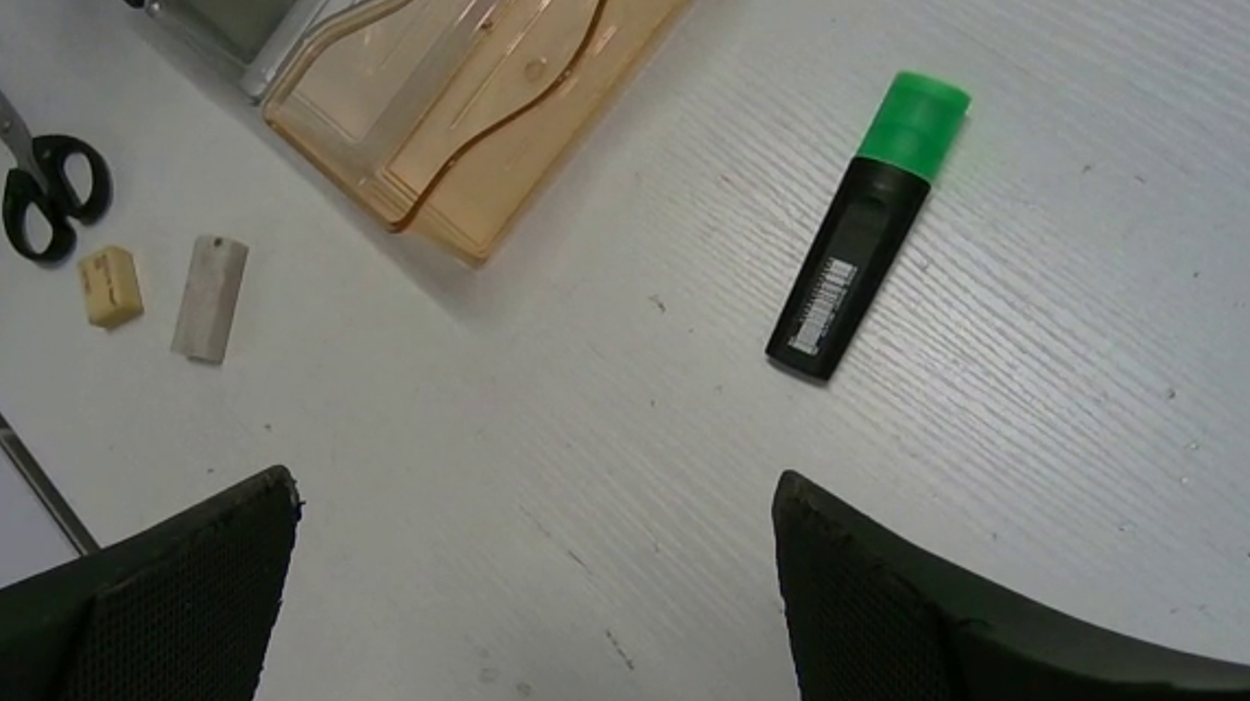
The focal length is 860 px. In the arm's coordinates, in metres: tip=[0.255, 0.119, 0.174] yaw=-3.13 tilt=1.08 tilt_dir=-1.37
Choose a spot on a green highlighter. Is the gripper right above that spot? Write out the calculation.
Green highlighter: at (890, 175)
Going straight down, the gripper lands at: (704, 513)
Gap right in the picture ~ 0.067 m
Gap up in the picture ~ 0.108 m
Picture right, in the arm's axes = (cos(yaw), sin(yaw)) = (cos(-3.13), sin(-3.13)) = (-1.000, -0.012)
Picture up, in the arm's axes = (-sin(yaw), cos(yaw)) = (0.012, -1.000)
Move = gap right * picture right + gap up * picture up = 0.067 * (-1.000, -0.012) + 0.108 * (0.012, -1.000) = (-0.066, -0.109) m
Target = tip + move = (0.255, 0.119) + (-0.066, -0.109) = (0.189, 0.010) m
Length of the move = sqrt((-0.066)**2 + (-0.109)**2) = 0.127 m
Lined up (within 0.02 m)? 0.127 >= 0.02, so no
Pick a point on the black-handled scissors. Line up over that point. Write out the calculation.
Black-handled scissors: at (40, 184)
Going straight down, the gripper lands at: (704, 513)
Gap right in the picture ~ -0.329 m
Gap up in the picture ~ 0.162 m
Picture right, in the arm's axes = (cos(yaw), sin(yaw)) = (cos(-3.13), sin(-3.13)) = (-1.000, -0.012)
Picture up, in the arm's axes = (-sin(yaw), cos(yaw)) = (0.012, -1.000)
Move = gap right * picture right + gap up * picture up = -0.329 * (-1.000, -0.012) + 0.162 * (0.012, -1.000) = (0.331, -0.158) m
Target = tip + move = (0.255, 0.119) + (0.331, -0.158) = (0.586, -0.039) m
Length of the move = sqrt(0.331**2 + (-0.158)**2) = 0.367 m
Lined up already (within 0.02 m)? 0.367 >= 0.02, so no
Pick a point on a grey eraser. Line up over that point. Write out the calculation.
Grey eraser: at (215, 267)
Going straight down, the gripper lands at: (704, 513)
Gap right in the picture ~ -0.212 m
Gap up in the picture ~ 0.106 m
Picture right, in the arm's axes = (cos(yaw), sin(yaw)) = (cos(-3.13), sin(-3.13)) = (-1.000, -0.012)
Picture up, in the arm's axes = (-sin(yaw), cos(yaw)) = (0.012, -1.000)
Move = gap right * picture right + gap up * picture up = -0.212 * (-1.000, -0.012) + 0.106 * (0.012, -1.000) = (0.213, -0.103) m
Target = tip + move = (0.255, 0.119) + (0.213, -0.103) = (0.468, 0.016) m
Length of the move = sqrt(0.213**2 + (-0.103)**2) = 0.237 m
Lined up already (within 0.02 m)? 0.237 >= 0.02, so no
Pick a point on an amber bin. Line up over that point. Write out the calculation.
Amber bin: at (440, 99)
Going straight down, the gripper lands at: (704, 513)
Gap right in the picture ~ -0.107 m
Gap up in the picture ~ 0.172 m
Picture right, in the arm's axes = (cos(yaw), sin(yaw)) = (cos(-3.13), sin(-3.13)) = (-1.000, -0.012)
Picture up, in the arm's axes = (-sin(yaw), cos(yaw)) = (0.012, -1.000)
Move = gap right * picture right + gap up * picture up = -0.107 * (-1.000, -0.012) + 0.172 * (0.012, -1.000) = (0.109, -0.171) m
Target = tip + move = (0.255, 0.119) + (0.109, -0.171) = (0.364, -0.052) m
Length of the move = sqrt(0.109**2 + (-0.171)**2) = 0.203 m
Lined up already (within 0.02 m)? 0.203 >= 0.02, so no
